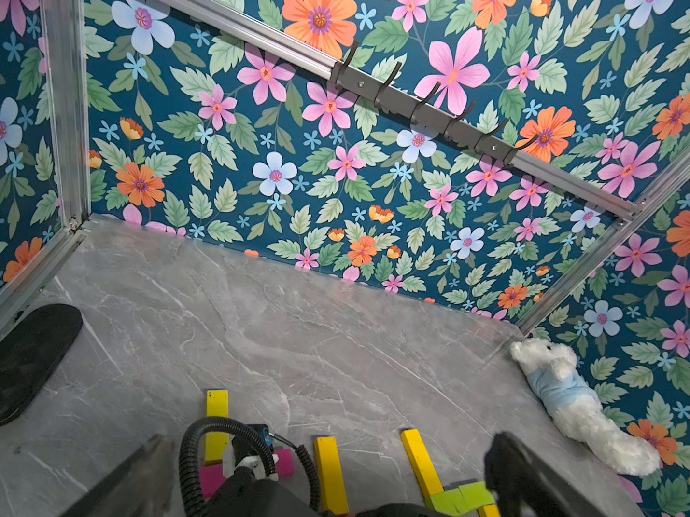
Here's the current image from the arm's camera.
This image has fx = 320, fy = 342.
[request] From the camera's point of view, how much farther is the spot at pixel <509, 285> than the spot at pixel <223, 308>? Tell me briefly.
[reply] By about 12.7 inches.
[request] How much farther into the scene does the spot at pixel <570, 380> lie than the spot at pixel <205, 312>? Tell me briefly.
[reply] I'd say 4.9 inches.
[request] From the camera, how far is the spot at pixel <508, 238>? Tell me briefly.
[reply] The spot at pixel <508, 238> sits about 32.1 inches away.
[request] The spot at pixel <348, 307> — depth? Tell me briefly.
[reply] The depth is 28.7 inches.
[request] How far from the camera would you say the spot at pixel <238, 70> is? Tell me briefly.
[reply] It's about 21.4 inches away.
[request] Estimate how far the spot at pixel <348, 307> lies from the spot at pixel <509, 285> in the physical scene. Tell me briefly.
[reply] 19.1 inches
